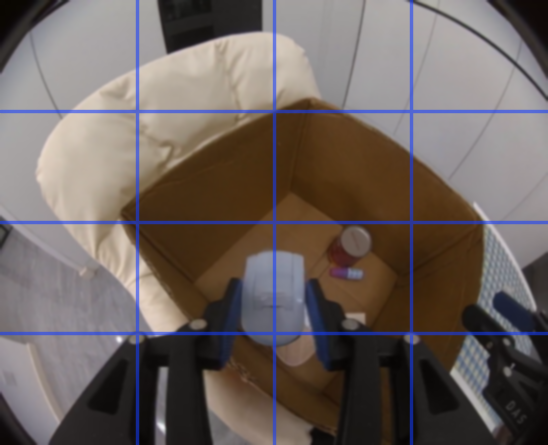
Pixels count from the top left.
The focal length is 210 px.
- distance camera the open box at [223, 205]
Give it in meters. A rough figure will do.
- 0.27m.
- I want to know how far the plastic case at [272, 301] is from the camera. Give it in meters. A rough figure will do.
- 0.11m.
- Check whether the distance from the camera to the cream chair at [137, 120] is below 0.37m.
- Yep.
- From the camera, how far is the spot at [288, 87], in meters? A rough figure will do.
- 0.31m.
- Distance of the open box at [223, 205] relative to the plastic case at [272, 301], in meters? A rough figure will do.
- 0.18m.
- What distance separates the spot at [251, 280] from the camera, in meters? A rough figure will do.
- 0.12m.
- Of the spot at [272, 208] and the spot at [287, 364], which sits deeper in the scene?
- The spot at [272, 208].
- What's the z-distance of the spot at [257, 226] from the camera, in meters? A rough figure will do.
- 0.39m.
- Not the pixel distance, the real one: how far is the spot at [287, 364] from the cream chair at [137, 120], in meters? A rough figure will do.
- 0.41m.
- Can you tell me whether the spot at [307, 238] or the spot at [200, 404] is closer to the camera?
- The spot at [200, 404].
